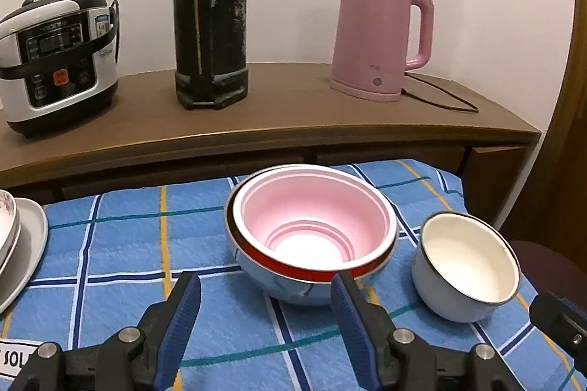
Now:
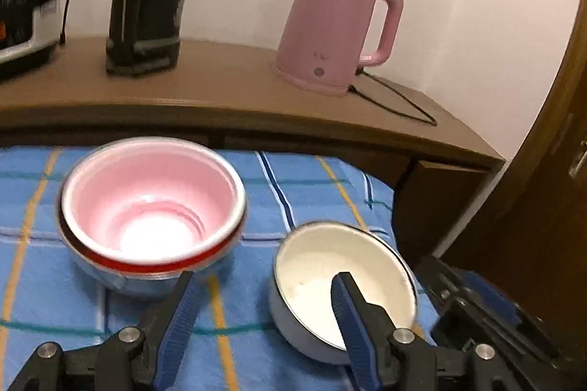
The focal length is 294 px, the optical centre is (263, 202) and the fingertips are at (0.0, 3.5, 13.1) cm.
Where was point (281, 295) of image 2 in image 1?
[437, 271]
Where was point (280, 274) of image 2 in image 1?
[430, 255]
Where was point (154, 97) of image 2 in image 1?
[244, 125]
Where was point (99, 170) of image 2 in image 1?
[251, 196]
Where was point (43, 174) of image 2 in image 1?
[158, 212]
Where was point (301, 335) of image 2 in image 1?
[455, 300]
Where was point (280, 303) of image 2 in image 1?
[434, 279]
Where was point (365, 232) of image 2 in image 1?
[468, 216]
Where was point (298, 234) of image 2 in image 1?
[426, 224]
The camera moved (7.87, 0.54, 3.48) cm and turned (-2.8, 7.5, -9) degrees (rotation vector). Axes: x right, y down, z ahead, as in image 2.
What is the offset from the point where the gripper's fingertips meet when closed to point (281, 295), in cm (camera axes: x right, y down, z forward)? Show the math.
Same point in image 1: (437, 271)
Lens distortion: too large to triangulate
Depth ≈ 15.4 cm
Right of the camera ≈ 1.0 cm
Down from the camera ≈ 5.1 cm
From the fingertips = (right, down, depth) − fingertips = (1.0, 5.1, 15.4) − (0.0, 3.5, 13.1) = (1.0, 1.6, 2.3) cm
If I closed now, would that point be between the fingertips? no
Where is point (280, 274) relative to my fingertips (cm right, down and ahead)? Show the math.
Same point in image 1: (430, 255)
Lens distortion: too large to triangulate
Depth ≈ 18.2 cm
Right of the camera ≈ 1.1 cm
Down from the camera ≈ 4.6 cm
From the fingertips = (right, down, depth) − fingertips = (1.1, 4.6, 18.2) − (0.0, 3.5, 13.1) = (1.1, 1.1, 5.1) cm
If I closed now, would that point be between the fingertips? no
